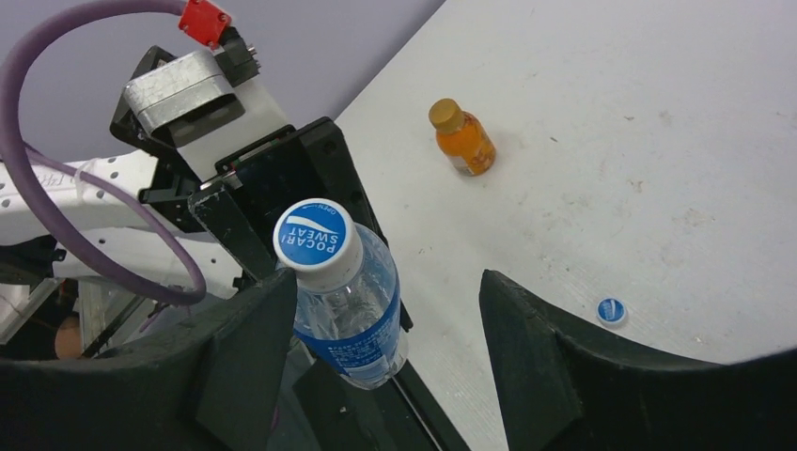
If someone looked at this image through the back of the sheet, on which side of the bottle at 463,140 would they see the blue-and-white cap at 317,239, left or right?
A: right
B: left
A
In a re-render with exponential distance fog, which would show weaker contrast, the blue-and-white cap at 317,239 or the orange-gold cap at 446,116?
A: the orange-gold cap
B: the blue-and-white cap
A
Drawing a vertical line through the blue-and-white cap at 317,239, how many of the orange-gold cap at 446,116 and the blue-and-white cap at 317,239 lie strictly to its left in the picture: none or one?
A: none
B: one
A
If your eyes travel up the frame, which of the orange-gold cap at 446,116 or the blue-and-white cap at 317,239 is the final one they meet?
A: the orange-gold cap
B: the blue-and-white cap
A
